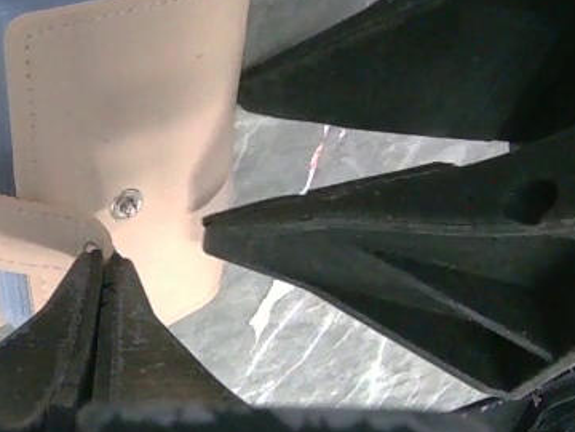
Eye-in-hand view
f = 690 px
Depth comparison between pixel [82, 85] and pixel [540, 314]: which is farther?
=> pixel [540, 314]
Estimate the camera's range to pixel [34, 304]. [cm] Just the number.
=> 16
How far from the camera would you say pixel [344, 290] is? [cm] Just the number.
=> 18
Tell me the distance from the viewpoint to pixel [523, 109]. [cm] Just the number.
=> 20
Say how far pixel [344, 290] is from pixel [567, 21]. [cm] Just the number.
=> 8
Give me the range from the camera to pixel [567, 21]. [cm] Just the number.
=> 17
